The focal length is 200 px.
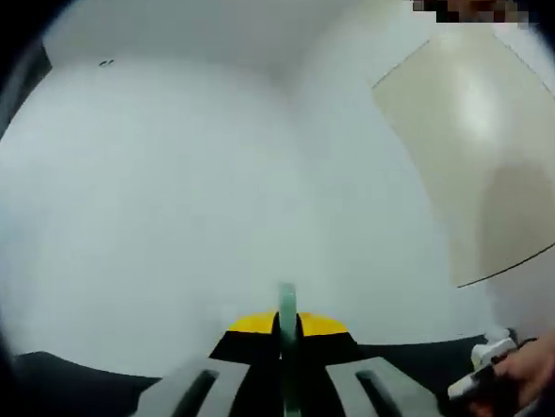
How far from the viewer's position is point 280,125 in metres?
1.09

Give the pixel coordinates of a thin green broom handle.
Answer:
(287, 365)

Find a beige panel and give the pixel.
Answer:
(489, 148)

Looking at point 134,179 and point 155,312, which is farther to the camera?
point 134,179

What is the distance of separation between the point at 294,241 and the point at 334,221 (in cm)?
18.5

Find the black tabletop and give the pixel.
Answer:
(65, 393)

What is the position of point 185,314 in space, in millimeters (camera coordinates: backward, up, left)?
(-522, -331, 301)

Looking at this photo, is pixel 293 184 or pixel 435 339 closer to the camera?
pixel 435 339

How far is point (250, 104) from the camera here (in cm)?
105.1

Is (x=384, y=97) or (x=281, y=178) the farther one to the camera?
(x=281, y=178)

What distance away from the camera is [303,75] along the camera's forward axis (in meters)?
1.09

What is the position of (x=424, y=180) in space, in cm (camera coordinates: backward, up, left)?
(-46.2, 8.8, -42.4)

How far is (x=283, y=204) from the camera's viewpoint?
0.88m

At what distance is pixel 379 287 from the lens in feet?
1.85

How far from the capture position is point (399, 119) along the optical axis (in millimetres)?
528

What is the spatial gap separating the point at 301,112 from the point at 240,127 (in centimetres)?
38.5

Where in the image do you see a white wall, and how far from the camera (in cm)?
[216,176], 77.5 cm

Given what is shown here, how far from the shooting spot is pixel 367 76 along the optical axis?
641 mm

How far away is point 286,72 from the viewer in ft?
4.29

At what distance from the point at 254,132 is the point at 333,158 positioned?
1.384ft

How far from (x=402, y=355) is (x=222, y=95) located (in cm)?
138.4
